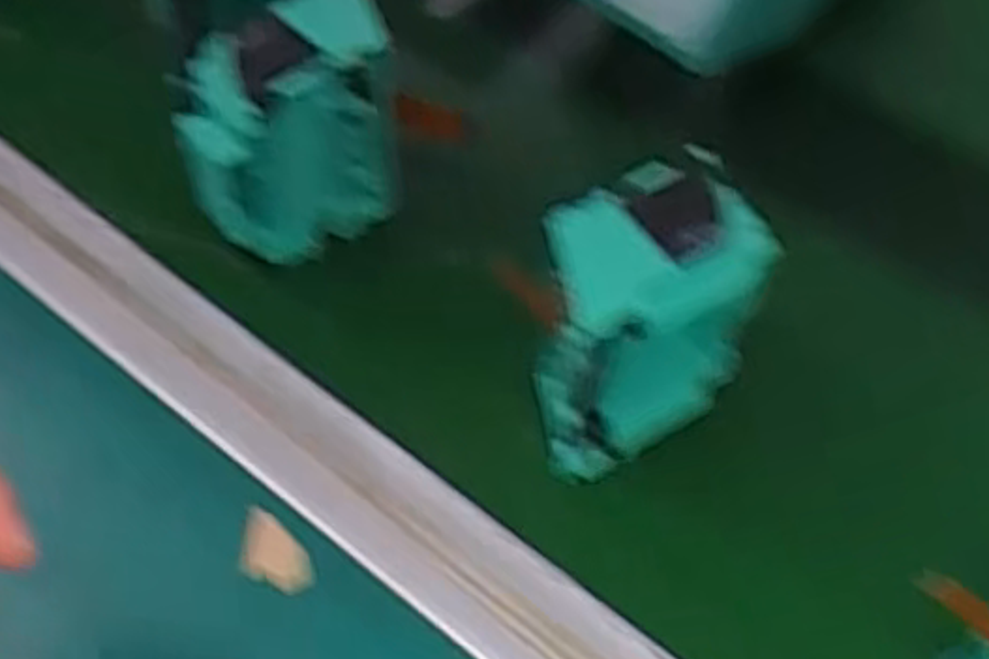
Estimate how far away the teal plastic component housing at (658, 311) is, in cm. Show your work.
Edge pixels: (652, 159), (652, 447)
Physical size ≈ 8.7 cm
Size in pixels = 447 - 159 = 288 px
Focal length ≈ 1220 px
Depth = focal length × physical size / size in pixels = 1220 × 8.7 / 288 = 36.9 cm
